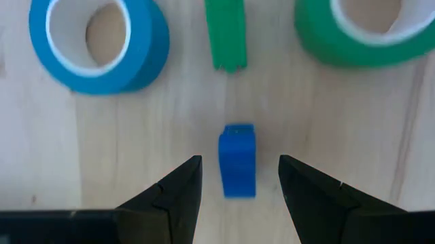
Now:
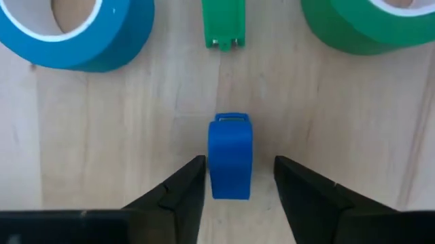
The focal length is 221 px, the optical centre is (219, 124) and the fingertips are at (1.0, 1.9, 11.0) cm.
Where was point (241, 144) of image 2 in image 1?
[245, 151]
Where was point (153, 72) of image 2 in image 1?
[171, 90]
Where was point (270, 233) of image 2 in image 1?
[277, 226]
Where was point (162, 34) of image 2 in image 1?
[177, 59]
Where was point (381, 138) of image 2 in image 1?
[372, 140]
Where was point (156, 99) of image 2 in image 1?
[174, 112]
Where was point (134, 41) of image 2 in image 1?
[154, 68]
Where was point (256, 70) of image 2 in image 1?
[258, 86]
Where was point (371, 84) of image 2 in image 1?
[361, 95]
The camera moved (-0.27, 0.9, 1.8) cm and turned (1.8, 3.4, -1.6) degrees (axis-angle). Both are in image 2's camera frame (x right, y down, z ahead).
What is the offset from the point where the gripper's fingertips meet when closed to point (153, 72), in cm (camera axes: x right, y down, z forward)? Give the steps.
Match in image 1: (171, 90)
Lens distortion: small
Corrected for the turn = (171, 90) rotated by (-1.8, -3.4, 1.6) degrees = (158, 95)
Disparity in y = 95 - 72 = 23 px
Pixels from centre = 95 - 124 = -29 px
Depth = (focal length · move down - pixels from centre · move ahead) / disparity = (221 · 0.9 - (-29) · 1.8) / 23 = (198.9 - (-52.2)) / 23 = 251.1 / 23 = 10.9 cm
Right of the camera = (x - centre x) · depth / focal length = (153 - 219) · 10.9 / 221 = -3.3 cm
Down from the camera = (y - centre y) · depth / focal length = (72 - 124) · 10.9 / 221 = -2.6 cm
From the fingertips = (right, down, depth) - fingertips = (-3.3, -2.6, 10.9) - (1.0, 1.9, 11.0) = (-4.3, -4.5, -0.1) cm
Would the fingertips close on that exact spot? no
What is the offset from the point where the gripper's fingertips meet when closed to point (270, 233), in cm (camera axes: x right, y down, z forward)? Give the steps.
Match in image 1: (277, 226)
Lens distortion: small
Corrected for the turn = (277, 226) rotated by (-1.8, -3.4, 1.6) degrees = (261, 235)
Disparity in x = 261 - 270 = -9 px, too small to triangulate
Estimated depth ≈ 11.3 cm
Right of the camera ≈ 2.7 cm
Down from the camera ≈ 5.7 cm
From the fingertips = (right, down, depth) - fingertips = (2.7, 5.7, 11.3) - (1.0, 1.9, 11.0) = (1.7, 3.8, 0.3) cm
Would the fingertips close on that exact spot? no
